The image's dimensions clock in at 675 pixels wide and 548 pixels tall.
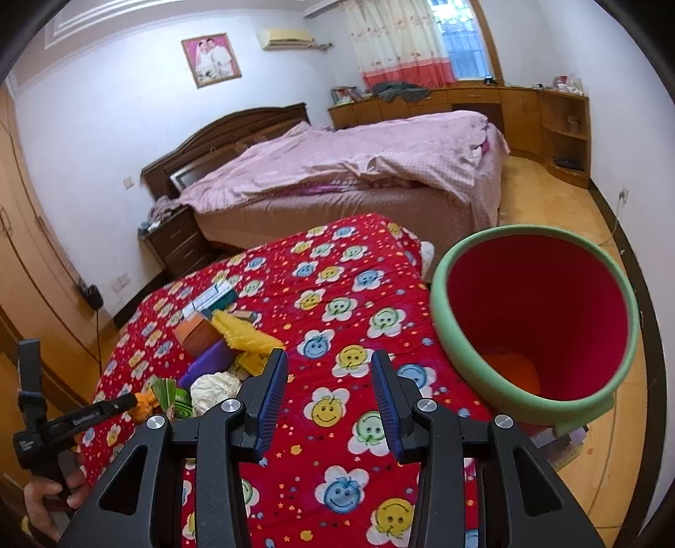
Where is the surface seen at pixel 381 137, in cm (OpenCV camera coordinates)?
(30.0, -90.4, 135.5)

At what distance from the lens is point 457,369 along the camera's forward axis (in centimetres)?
18.2

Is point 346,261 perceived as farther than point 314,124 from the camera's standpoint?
No

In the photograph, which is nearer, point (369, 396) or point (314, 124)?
point (369, 396)

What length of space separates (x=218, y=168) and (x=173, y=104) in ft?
2.725

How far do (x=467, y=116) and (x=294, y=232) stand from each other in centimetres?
146.1

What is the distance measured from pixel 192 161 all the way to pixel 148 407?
7.572 ft

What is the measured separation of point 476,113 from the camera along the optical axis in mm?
1393

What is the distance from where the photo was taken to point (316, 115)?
289.9 centimetres

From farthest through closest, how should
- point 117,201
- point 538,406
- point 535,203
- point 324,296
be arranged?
point 117,201
point 535,203
point 324,296
point 538,406

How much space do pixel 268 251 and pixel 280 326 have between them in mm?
210

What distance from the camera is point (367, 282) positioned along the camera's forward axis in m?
0.307

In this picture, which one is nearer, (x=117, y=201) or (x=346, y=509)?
(x=346, y=509)

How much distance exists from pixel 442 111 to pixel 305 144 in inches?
64.72

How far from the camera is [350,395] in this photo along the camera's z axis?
20.4 cm

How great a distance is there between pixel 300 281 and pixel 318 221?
2.399 feet

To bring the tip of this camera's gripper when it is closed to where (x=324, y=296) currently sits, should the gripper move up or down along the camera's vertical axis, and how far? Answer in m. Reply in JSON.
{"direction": "up", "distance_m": 0.027}

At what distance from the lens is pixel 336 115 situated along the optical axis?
10.076ft

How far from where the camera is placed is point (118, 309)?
1637 mm

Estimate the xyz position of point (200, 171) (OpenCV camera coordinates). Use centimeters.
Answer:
(-115.0, -102.5, 191.7)

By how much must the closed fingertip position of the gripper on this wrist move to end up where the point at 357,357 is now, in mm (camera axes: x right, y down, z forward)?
(23, 26, 103)

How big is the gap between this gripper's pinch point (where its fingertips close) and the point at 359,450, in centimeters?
9.1

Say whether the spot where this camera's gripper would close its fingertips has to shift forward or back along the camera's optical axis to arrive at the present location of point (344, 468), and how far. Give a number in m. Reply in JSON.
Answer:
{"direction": "forward", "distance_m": 0.027}

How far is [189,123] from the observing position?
176.6 centimetres

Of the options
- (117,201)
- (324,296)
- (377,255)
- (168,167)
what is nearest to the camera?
(324,296)

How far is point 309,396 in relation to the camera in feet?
0.705

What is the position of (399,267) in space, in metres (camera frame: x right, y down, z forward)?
(0.083, -0.025, 0.310)
